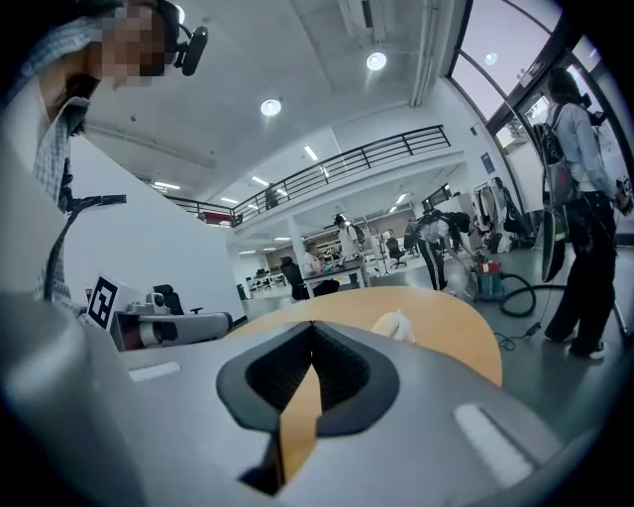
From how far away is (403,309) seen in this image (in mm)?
485

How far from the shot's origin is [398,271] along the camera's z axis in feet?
12.32

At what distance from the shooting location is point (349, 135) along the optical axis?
3.92 metres

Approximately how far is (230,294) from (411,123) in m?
6.44

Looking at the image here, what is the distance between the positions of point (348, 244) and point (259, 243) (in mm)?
3978

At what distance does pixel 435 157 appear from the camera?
2834 millimetres

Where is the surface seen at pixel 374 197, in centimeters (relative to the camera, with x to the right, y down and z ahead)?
(184.2, -160.8, 434.8)

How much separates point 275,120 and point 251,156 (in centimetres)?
154.7

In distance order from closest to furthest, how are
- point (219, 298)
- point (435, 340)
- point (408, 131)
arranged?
point (435, 340)
point (219, 298)
point (408, 131)

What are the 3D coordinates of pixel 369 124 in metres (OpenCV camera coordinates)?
(1.628, -3.835, 3.649)

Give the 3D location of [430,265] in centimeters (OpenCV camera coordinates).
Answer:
(141.8, 21.1, 157.8)

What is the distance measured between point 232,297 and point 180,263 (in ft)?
3.80

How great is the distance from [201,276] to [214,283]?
0.28 meters

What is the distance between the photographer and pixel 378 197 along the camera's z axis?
4.39 metres

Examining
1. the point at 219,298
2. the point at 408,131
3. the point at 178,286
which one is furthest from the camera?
the point at 408,131

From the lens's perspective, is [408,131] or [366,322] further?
[408,131]

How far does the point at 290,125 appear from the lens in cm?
373.0

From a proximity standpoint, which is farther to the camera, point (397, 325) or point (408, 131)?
point (408, 131)

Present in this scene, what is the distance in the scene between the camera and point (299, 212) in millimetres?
4170

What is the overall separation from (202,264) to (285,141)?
4.37 metres

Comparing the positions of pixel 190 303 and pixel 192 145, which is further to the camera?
pixel 192 145

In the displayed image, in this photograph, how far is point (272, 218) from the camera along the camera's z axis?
14.722 feet

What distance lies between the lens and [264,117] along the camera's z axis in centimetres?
332.7
